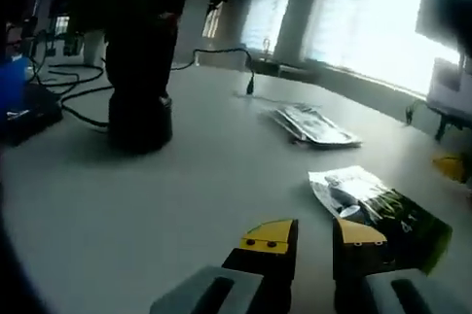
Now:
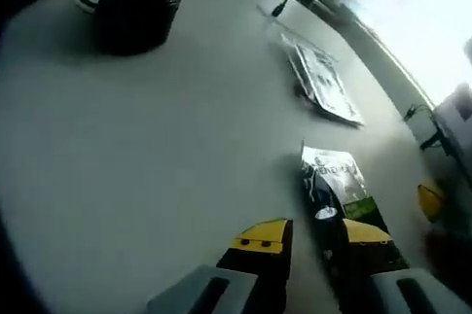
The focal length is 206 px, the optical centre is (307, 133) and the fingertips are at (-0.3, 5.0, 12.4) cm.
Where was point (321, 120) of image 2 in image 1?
[323, 153]
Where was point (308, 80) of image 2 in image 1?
[296, 127]
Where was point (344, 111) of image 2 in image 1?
[339, 138]
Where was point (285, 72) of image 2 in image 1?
[277, 131]
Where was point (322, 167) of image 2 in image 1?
[333, 181]
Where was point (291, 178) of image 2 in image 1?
[305, 198]
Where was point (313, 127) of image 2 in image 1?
[317, 160]
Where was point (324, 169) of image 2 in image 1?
[336, 182]
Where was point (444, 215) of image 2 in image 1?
out of view
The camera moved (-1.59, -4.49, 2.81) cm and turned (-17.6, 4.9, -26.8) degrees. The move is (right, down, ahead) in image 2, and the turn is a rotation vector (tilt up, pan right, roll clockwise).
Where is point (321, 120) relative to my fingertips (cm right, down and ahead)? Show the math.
Same point in image 1: (323, 153)
Lens distortion: small
With the camera's turn undone = (323, 153) rotated by (17.6, -4.9, 26.8) degrees = (310, 92)
Disparity in y = 92 - 120 = -28 px
Pixels from centre = 92 - 133 = -41 px
Depth = (focal length · move down - pixels from centre · move ahead) / disparity = (206 · (-4.49) - (-41) · 2.81) / (-28) = (-924.94 - (-115.21)) / (-28) = -809.73 / (-28) = 28.9 cm
Right of the camera ≈ 1.9 cm
Down from the camera ≈ -2.0 cm
Offset = (right, down, depth) - fingertips = (1.9, -2.0, 28.9) - (-0.3, 5.0, 12.4) = (2.2, -7.0, 16.5) cm
Is that point where the fingertips would close? no
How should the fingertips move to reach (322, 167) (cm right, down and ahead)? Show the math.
Same point in image 1: (333, 181)
Lens distortion: small
With the camera's turn undone = (333, 181) rotated by (17.6, -4.9, 26.8) degrees = (306, 121)
Disparity in y = 121 - 167 = -46 px
Pixels from centre = 121 - 133 = -12 px
Depth = (focal length · move down - pixels from centre · move ahead) / disparity = (206 · (-4.49) - (-12) · 2.81) / (-46) = (-924.94 - (-33.72)) / (-46) = -891.22 / (-46) = 19.4 cm
Right of the camera = (x - centre x) · depth / focal length = (322 - 307) · 19.4 / 206 = 1.4 cm
Down from the camera = (y - centre y) · depth / focal length = (167 - 133) · 19.4 / 206 = 3.2 cm
Offset = (right, down, depth) - fingertips = (1.4, 3.2, 19.4) - (-0.3, 5.0, 12.4) = (1.7, -1.8, 7.0) cm
Is that point where the fingertips would close? no
